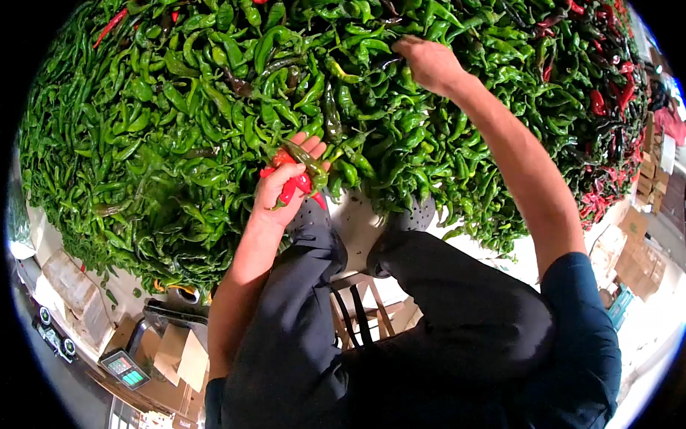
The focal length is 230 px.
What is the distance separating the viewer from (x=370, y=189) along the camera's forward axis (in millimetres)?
493

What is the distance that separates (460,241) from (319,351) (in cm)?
57.9

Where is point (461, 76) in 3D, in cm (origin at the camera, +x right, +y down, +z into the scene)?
(16.2, -19.4, 24.4)

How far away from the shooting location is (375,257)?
1.861 feet

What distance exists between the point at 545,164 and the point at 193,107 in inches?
22.53

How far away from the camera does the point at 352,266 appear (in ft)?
2.092

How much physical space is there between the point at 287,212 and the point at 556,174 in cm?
40.6

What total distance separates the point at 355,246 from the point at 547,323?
0.502 metres

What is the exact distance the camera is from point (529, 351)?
13.1 cm

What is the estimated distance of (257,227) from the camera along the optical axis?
336 millimetres

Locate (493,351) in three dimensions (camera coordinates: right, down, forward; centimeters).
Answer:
(15.1, 14.1, 16.3)

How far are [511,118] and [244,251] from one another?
16.86 inches

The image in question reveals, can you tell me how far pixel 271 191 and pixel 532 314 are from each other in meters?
0.366

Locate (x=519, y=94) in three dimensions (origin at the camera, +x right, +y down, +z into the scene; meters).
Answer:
(0.387, -0.268, 0.339)

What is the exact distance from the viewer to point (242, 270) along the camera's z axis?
12.55 inches

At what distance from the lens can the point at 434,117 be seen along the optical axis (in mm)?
452

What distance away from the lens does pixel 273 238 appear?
354mm

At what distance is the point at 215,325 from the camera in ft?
0.860
